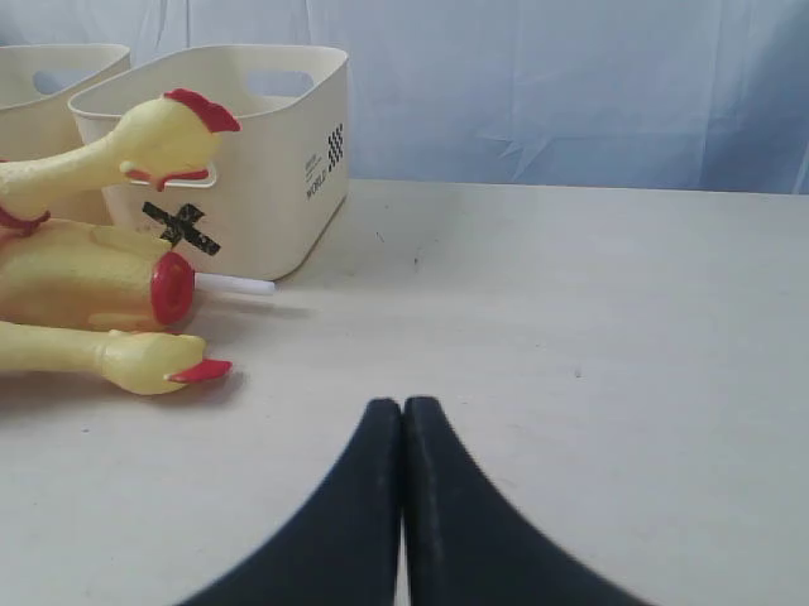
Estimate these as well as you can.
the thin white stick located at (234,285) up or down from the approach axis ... down
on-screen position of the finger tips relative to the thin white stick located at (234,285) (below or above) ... below
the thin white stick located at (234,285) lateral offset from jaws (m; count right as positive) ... -0.13
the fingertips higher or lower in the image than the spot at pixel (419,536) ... higher
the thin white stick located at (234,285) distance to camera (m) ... 0.50
